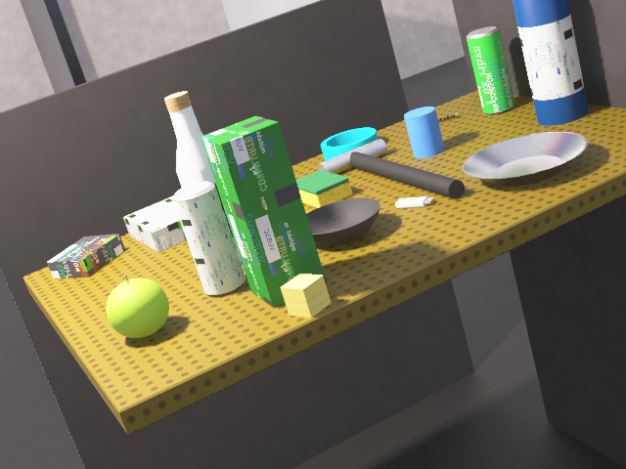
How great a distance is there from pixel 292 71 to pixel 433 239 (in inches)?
33.60

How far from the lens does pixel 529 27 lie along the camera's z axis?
1.43 m

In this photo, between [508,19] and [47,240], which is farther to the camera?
[47,240]

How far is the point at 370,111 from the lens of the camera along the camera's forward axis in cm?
204.7

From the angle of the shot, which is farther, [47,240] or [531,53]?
[47,240]

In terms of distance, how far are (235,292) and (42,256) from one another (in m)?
0.73

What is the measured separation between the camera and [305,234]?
113.0 cm

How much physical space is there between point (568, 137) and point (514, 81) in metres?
0.36

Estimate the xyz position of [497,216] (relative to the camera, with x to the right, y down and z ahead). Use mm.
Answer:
(223, -22, 1202)

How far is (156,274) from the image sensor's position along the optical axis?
134.9 cm

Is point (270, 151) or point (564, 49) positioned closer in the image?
point (270, 151)

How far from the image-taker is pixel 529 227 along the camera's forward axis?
1176 millimetres

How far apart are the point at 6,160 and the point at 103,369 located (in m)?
0.77

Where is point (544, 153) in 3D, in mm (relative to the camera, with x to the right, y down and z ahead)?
(314, -110, 1349)

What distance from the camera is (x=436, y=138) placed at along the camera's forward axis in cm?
149.1

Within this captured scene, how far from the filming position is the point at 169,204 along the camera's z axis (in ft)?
5.00

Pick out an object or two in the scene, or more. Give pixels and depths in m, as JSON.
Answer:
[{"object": "can", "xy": [491, 70], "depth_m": 1.576}, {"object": "sponge", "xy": [323, 188], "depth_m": 1.404}]

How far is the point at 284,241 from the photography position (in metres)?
1.12
